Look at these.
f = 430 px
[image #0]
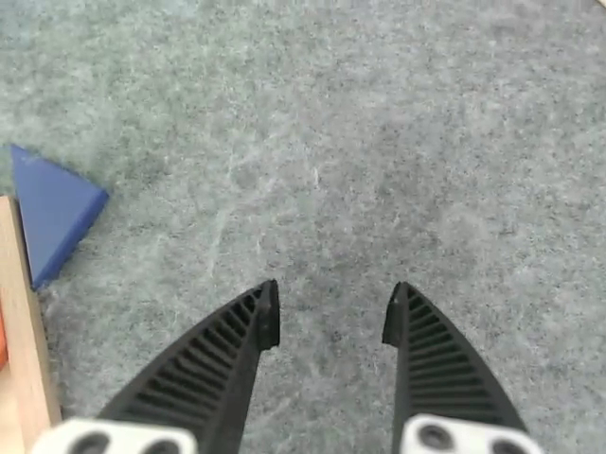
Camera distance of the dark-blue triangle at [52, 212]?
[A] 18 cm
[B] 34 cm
A
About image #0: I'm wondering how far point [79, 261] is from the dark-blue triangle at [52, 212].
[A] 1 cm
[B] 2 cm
B
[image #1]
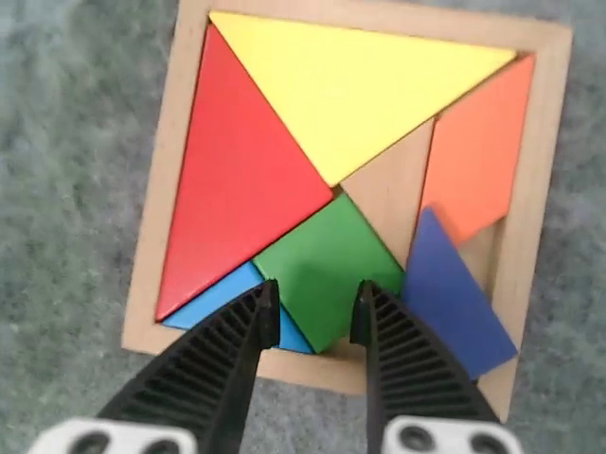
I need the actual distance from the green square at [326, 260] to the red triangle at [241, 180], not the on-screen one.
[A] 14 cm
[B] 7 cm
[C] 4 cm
C
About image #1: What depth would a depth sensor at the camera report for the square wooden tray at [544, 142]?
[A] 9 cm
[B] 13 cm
B
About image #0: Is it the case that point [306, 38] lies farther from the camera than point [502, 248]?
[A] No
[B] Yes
B
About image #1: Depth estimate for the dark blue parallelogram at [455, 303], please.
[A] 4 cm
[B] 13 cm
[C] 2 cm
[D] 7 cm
B
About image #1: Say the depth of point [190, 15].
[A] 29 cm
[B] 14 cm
B
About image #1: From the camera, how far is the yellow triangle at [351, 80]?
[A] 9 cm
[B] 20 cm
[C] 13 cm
C
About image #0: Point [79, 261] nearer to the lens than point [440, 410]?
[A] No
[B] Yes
A
